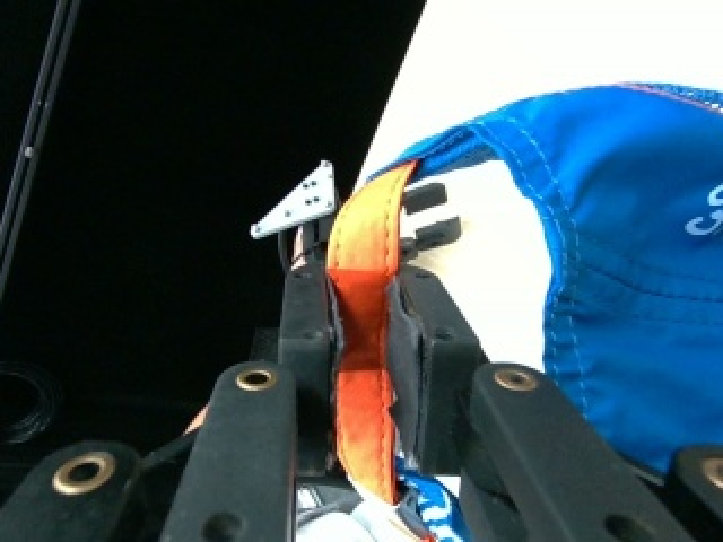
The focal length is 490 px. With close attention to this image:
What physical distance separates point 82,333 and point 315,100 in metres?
0.860

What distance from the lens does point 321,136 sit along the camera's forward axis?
51.60 inches

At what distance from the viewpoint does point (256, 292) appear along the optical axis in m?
1.407

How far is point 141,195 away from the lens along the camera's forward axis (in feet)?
3.805

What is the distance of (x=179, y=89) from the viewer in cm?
111.0

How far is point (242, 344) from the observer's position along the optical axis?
1.454 meters

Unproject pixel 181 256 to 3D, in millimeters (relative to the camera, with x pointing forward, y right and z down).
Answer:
(1266, -478, -39)

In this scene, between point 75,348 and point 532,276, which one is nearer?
point 532,276

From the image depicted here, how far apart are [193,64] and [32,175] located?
0.433 metres

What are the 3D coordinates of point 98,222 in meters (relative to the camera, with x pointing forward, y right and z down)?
(1.135, -0.639, -0.118)

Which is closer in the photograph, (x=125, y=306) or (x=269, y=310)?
(x=125, y=306)

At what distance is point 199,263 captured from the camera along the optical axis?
129.5cm

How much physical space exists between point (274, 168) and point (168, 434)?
2.872ft

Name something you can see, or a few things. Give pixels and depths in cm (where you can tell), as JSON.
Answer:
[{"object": "orange strap", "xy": [362, 373], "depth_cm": 11.8}, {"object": "blue cloth", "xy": [663, 306]}]

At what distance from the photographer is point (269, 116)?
1.228 meters

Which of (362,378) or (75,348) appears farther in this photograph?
(75,348)

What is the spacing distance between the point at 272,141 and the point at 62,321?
2.338 ft

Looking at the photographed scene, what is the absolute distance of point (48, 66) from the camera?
95.5 cm
